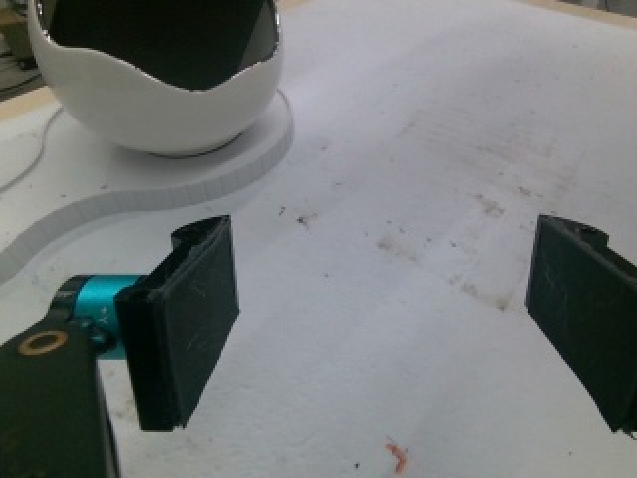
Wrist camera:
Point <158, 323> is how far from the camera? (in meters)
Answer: Estimated at 0.073 m.
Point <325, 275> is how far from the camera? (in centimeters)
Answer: Approximately 22.6 cm.
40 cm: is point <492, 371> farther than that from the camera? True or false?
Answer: false
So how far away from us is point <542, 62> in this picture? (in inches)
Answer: Looks like 16.2 in.
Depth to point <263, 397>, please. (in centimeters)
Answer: About 18.1 cm.
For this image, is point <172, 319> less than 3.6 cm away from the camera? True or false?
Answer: false
